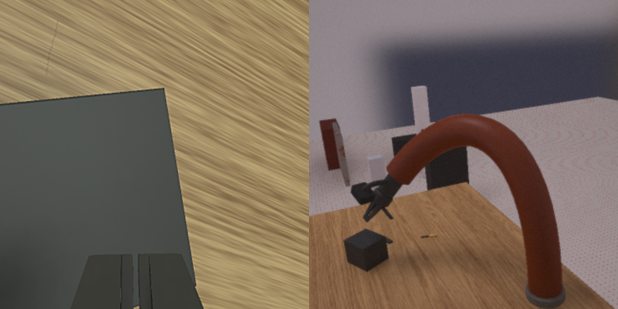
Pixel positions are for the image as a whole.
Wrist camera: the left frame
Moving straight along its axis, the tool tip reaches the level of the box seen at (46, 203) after 4.3 cm.
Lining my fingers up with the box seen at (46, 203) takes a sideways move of 2.8 cm to the left.
